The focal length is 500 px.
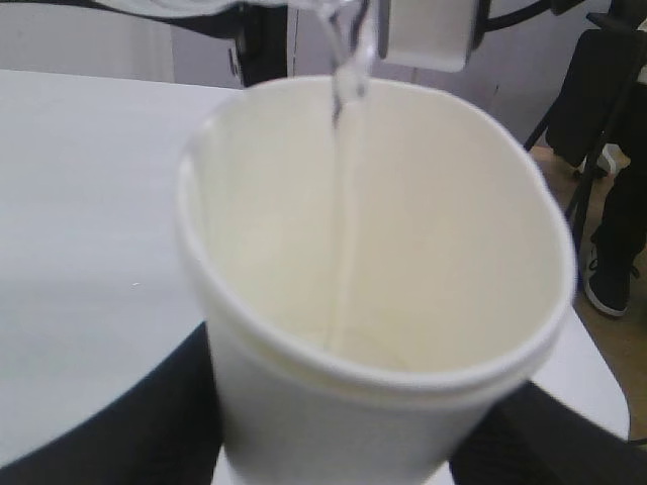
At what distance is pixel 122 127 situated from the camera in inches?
18.39

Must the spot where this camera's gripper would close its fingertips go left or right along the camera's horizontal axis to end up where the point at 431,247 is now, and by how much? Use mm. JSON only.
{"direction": "right", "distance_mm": 22}

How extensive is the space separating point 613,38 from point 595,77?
10.7 cm

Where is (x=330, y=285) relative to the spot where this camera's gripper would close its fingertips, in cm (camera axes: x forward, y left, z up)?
(1.4, 0.0, 1.6)

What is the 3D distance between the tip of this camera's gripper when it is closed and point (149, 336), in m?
0.19

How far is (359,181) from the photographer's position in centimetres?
11.7

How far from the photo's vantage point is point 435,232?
110 millimetres

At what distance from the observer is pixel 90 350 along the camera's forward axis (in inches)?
10.63

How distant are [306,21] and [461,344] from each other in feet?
5.24

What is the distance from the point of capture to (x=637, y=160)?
1314 millimetres

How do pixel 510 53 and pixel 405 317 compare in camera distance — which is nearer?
pixel 405 317

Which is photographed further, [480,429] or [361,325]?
[361,325]

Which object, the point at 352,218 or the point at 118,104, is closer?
the point at 352,218

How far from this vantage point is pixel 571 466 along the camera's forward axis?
0.210 feet

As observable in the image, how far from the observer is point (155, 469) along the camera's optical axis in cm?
7.1

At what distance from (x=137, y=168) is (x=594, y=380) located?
365 millimetres

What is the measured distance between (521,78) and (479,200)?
1890 mm

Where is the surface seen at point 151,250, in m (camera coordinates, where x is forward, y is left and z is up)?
(0.337, 0.116, -0.016)

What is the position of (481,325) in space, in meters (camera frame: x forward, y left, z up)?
(0.098, -0.031, -0.020)

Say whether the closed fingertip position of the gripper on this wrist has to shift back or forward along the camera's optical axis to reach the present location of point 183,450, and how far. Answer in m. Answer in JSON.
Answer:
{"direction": "back", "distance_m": 0.036}

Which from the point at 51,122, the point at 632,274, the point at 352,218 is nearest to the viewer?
the point at 352,218

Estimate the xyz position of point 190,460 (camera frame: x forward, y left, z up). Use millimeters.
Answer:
(89, 24, -42)

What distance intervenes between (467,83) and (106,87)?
4.882ft

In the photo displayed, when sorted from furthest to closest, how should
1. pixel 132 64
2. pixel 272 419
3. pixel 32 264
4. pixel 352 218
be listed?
pixel 132 64 > pixel 32 264 > pixel 352 218 > pixel 272 419

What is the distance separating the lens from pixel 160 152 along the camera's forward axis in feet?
1.44

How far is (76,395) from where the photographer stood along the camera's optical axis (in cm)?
24.8

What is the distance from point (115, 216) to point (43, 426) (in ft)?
0.54
